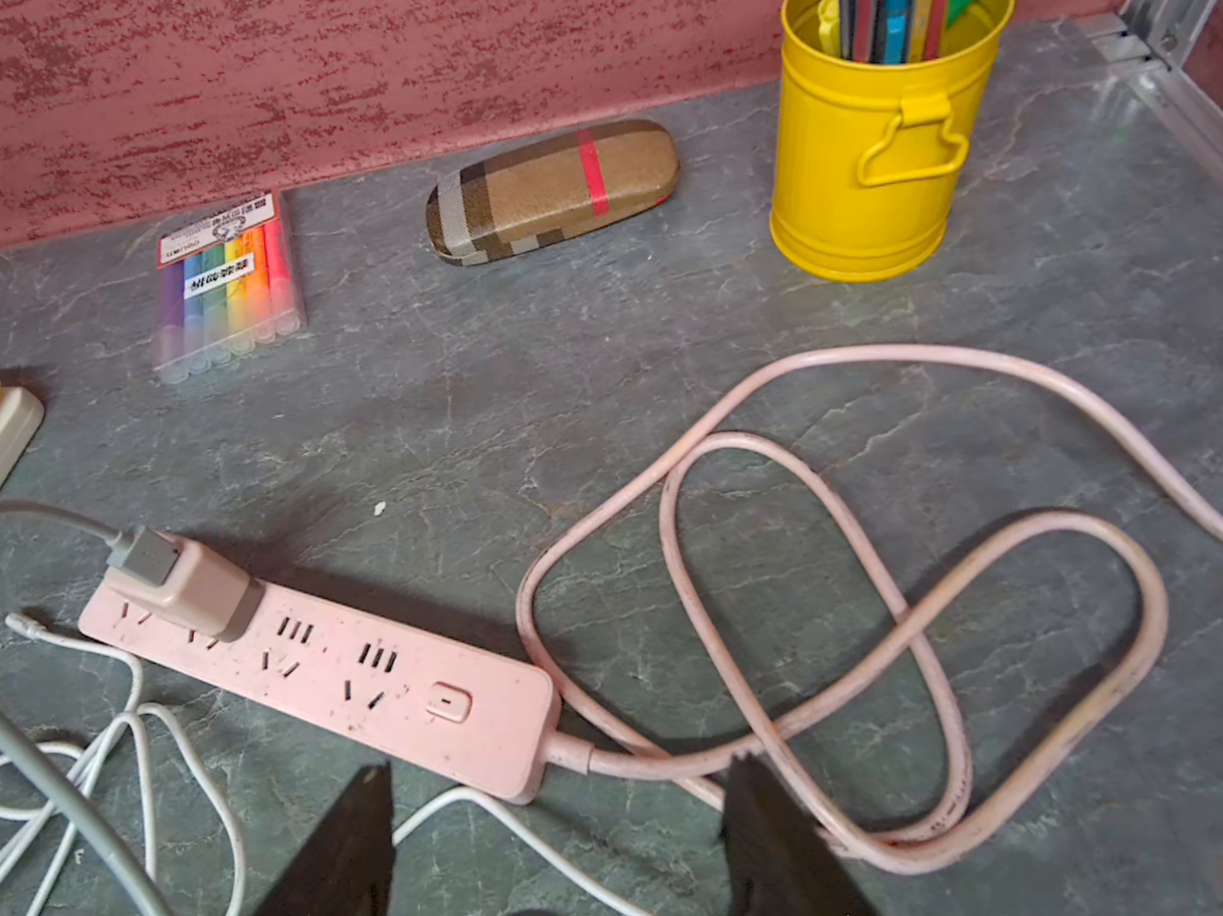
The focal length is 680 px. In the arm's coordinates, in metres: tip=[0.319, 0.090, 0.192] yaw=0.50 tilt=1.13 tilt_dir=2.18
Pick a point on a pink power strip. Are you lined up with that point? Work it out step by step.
Pink power strip: pixel (325, 678)
Going straight down, the gripper lands at: (669, 907)
Gap right in the picture ≈ -0.129 m
Gap up in the picture ≈ 0.072 m
Picture right, in the arm's axes = (cos(yaw), sin(yaw)) = (cos(0.50), sin(0.50)) = (0.878, 0.479)
Picture up, in the arm's axes = (-sin(yaw), cos(yaw)) = (-0.479, 0.878)
Move = gap right × picture right + gap up × picture up = -0.129 × (0.878, 0.479) + 0.072 × (-0.479, 0.878) = (-0.148, 0.001) m
New position = tip + move = (0.319, 0.090) + (-0.148, 0.001) = (0.171, 0.091) m
Length of the move = √((-0.148)² + 0.001²) = 0.148 m
Lined up (within 0.02 m)? 0.148 ≥ 0.02, so no
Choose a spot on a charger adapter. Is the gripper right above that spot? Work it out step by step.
Charger adapter: pixel (197, 588)
Going straight down, the gripper lands at: (669, 907)
Gap right in the picture ≈ -0.169 m
Gap up in the picture ≈ 0.096 m
Picture right, in the arm's axes = (cos(yaw), sin(yaw)) = (cos(0.50), sin(0.50)) = (0.878, 0.479)
Picture up, in the arm's axes = (-sin(yaw), cos(yaw)) = (-0.479, 0.878)
Move = gap right × picture right + gap up × picture up = -0.169 × (0.878, 0.479) + 0.096 × (-0.479, 0.878) = (-0.194, 0.003) m
New position = tip + move = (0.319, 0.090) + (-0.194, 0.003) = (0.125, 0.093) m
Length of the move = √((-0.194)² + 0.003²) = 0.194 m
Lined up (within 0.02 m)? 0.194 ≥ 0.02, so no
